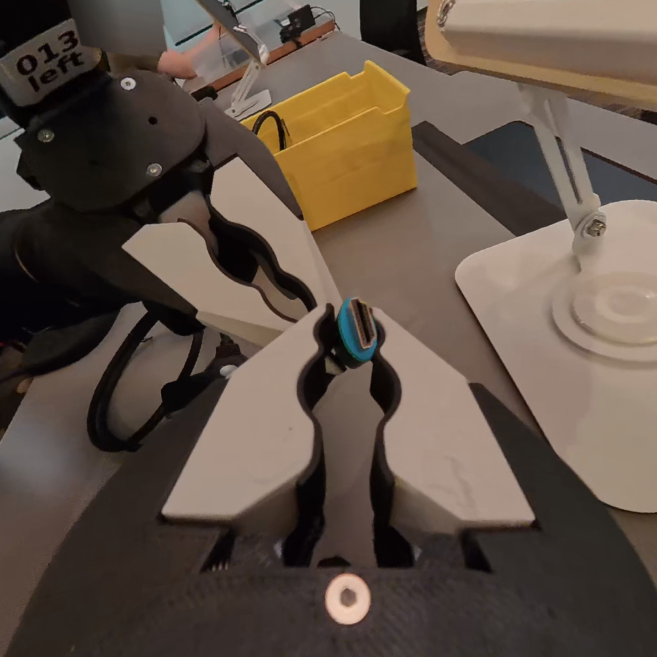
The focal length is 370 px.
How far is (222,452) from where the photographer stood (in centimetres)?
7.5

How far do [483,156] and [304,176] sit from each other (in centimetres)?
21.7

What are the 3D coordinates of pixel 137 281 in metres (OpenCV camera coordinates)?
(-0.075, -0.018, 0.152)

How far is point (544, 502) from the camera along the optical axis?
0.206 ft

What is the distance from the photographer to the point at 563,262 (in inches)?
11.06

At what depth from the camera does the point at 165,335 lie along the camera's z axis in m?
0.439

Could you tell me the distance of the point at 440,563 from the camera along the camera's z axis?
5.4 centimetres

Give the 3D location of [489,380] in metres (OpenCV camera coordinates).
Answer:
(0.110, 0.036, 0.242)

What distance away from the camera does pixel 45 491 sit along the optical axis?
1.094 feet

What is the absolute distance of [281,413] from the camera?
8.4 cm

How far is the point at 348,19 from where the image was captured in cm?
423.2

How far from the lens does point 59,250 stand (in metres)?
0.235

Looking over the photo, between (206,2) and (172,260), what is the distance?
1.257 meters

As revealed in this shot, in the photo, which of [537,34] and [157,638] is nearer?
[157,638]

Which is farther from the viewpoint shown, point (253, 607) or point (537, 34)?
point (537, 34)

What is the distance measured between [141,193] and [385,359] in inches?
4.97

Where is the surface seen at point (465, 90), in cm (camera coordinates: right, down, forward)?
(22.5, -38.2, 60.6)

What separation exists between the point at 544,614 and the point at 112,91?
21.9 cm

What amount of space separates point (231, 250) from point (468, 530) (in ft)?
0.552

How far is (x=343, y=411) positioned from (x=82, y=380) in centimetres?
34.1
